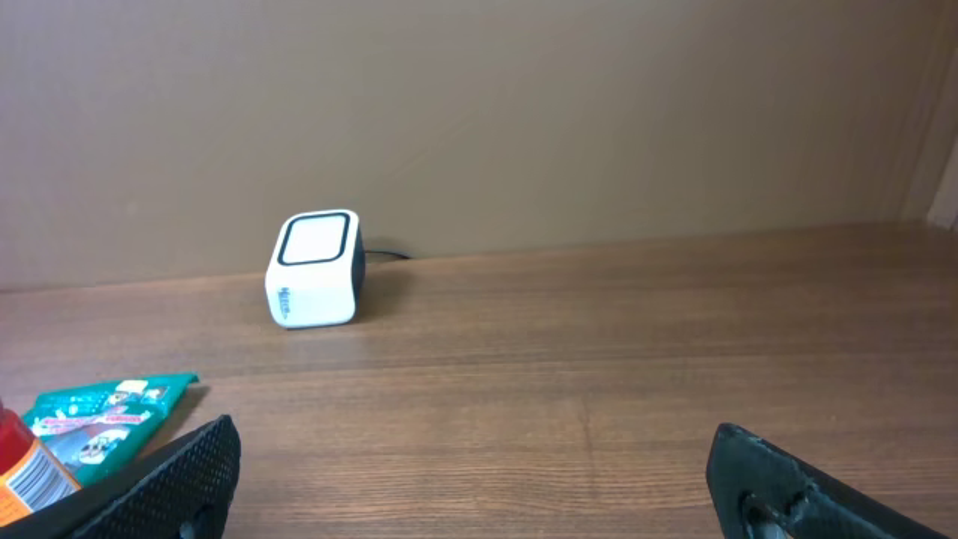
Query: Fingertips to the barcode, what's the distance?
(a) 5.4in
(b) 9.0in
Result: b
